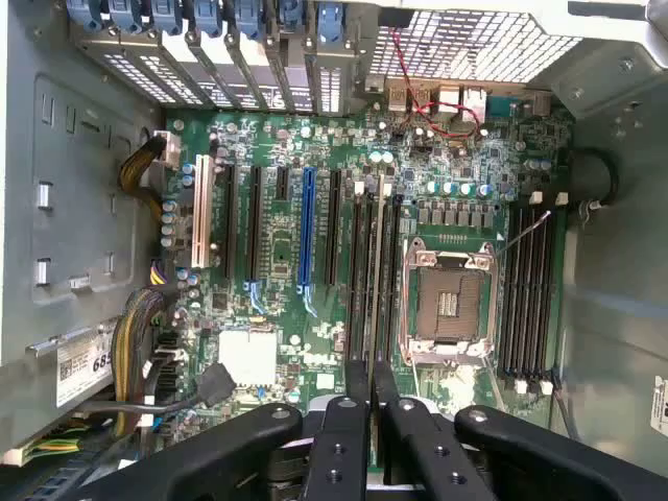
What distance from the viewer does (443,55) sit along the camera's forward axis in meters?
0.248

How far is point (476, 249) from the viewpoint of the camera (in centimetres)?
32.5

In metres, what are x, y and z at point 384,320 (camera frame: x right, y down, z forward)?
(0.041, 0.052, 0.325)

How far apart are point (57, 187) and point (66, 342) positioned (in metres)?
0.085

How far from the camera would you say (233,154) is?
12.54 inches

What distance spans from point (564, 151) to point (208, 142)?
28.0 centimetres

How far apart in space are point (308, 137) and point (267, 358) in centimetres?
17.6

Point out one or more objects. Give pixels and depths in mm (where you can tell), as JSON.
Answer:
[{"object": "ram", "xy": [376, 270]}, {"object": "processor socket", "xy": [450, 296], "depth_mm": 326}]

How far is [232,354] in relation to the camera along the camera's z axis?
322 mm

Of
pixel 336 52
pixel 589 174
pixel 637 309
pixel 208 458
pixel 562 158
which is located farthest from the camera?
pixel 562 158

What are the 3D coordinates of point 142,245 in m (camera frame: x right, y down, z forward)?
(-0.142, -0.007, 0.304)

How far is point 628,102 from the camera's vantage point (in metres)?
0.244

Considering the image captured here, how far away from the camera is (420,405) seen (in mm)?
109

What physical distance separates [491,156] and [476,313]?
0.125 m

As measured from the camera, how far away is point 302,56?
23.5 cm

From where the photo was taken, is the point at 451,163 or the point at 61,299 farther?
the point at 451,163

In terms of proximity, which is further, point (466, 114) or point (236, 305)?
point (236, 305)

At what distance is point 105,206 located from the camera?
256 mm
